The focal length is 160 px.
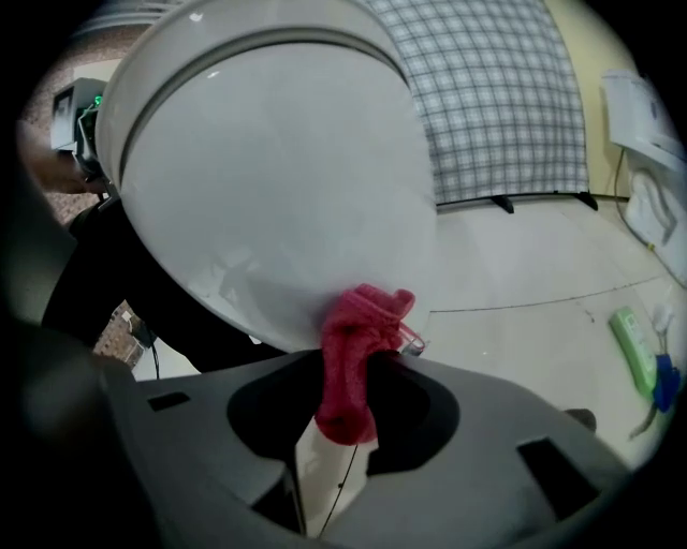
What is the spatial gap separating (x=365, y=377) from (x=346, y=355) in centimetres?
1.8

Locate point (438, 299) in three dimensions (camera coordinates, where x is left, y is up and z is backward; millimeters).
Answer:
(-246, -77, -385)

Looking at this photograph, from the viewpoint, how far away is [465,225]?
55.2 cm

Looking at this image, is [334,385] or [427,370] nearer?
[427,370]

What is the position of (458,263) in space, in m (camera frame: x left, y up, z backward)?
(-0.353, 0.022, -0.439)

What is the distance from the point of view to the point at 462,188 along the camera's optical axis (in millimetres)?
561

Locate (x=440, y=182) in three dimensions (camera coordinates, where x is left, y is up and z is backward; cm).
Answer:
(-41.0, 37.3, -58.2)

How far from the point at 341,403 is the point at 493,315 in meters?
0.395

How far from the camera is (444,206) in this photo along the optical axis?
26.22 inches

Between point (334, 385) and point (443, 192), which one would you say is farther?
point (443, 192)

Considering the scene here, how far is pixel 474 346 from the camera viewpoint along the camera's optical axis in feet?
0.857

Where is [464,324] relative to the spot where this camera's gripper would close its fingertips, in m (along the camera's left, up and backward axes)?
(-0.277, -0.069, -0.200)

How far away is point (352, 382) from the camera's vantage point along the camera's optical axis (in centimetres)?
8.4

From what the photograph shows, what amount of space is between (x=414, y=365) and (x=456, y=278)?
0.443 metres

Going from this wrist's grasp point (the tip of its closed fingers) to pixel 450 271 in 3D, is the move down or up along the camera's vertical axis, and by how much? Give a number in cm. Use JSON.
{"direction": "up", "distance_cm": 4.8}

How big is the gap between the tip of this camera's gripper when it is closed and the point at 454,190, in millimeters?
784

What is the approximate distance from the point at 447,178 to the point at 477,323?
0.588 m

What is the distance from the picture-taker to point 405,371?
64 mm

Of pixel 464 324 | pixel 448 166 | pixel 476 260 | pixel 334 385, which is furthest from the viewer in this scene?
pixel 448 166

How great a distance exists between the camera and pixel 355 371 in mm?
85

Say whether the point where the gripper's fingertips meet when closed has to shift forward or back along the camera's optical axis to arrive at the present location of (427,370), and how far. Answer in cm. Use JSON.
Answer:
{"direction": "back", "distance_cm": 4.7}

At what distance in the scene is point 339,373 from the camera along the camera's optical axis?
0.088 meters

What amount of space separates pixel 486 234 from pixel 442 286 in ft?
1.008

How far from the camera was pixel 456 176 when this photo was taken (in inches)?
21.27

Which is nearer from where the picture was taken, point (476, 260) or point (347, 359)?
point (347, 359)

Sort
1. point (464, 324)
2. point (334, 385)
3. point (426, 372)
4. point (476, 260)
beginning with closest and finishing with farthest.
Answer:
1. point (426, 372)
2. point (334, 385)
3. point (464, 324)
4. point (476, 260)

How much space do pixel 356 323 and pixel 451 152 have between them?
76.0 cm
